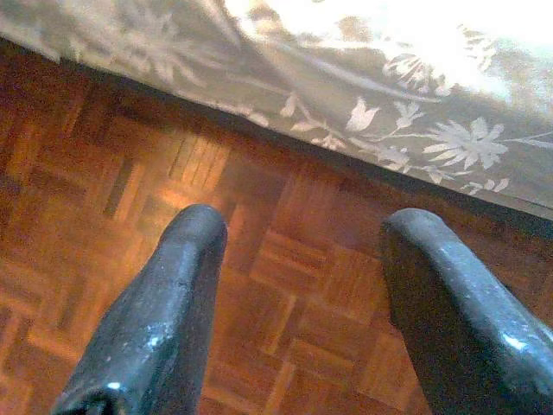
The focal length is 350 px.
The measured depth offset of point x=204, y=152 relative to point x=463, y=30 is 44.4 centimetres.
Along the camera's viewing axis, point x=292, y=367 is 69.9 centimetres out.
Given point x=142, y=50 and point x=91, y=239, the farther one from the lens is point x=91, y=239.
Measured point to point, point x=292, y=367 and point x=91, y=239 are 49.4 centimetres apart.
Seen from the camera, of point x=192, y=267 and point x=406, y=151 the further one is point x=406, y=151.
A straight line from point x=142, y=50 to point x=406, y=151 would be 34.7 centimetres long.
